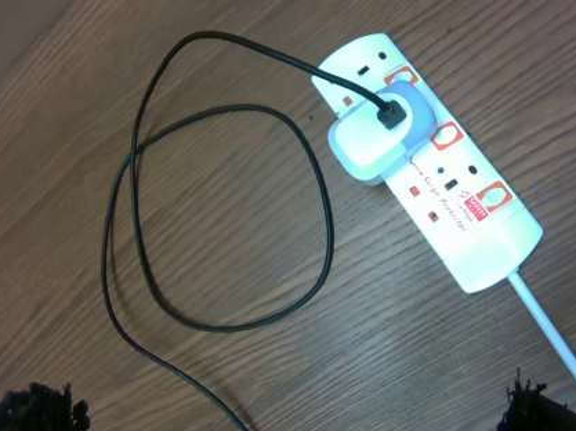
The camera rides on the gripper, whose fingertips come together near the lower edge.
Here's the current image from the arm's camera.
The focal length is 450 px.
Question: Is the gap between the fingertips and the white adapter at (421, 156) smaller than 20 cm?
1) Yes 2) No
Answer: 2)

